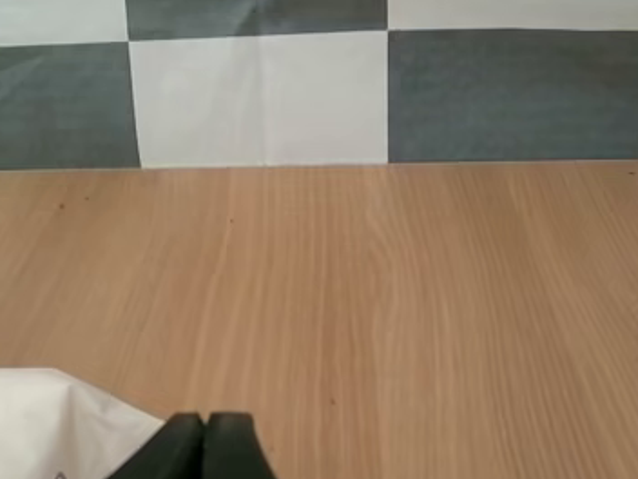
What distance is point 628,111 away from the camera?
421 mm

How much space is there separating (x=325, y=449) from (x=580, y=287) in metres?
0.153

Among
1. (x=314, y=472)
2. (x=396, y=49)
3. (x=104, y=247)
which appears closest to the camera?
(x=314, y=472)

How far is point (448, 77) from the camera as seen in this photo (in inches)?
16.45

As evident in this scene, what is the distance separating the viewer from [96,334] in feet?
1.035

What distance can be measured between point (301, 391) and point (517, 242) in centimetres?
14.9

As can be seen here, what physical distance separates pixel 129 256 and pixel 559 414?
0.220 m

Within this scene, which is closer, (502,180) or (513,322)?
(513,322)

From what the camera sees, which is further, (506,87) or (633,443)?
(506,87)

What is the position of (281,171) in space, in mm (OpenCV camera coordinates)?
(-23, -42, 435)

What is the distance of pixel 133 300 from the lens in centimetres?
33.6

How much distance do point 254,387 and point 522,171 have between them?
228 millimetres

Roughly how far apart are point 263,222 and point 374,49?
0.399 ft

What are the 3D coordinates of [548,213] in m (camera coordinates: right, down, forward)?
(0.125, -0.014, 0.389)

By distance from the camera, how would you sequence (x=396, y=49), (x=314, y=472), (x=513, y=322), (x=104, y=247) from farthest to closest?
(x=396, y=49) → (x=104, y=247) → (x=513, y=322) → (x=314, y=472)

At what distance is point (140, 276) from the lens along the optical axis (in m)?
0.351

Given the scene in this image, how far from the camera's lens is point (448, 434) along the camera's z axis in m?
0.265

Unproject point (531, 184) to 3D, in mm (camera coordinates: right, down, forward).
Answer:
(124, -32, 415)

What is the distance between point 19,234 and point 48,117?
88 millimetres

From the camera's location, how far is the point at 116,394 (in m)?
0.285

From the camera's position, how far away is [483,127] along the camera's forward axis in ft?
1.412

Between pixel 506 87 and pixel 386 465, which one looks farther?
pixel 506 87

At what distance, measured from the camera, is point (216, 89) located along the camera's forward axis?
0.426m
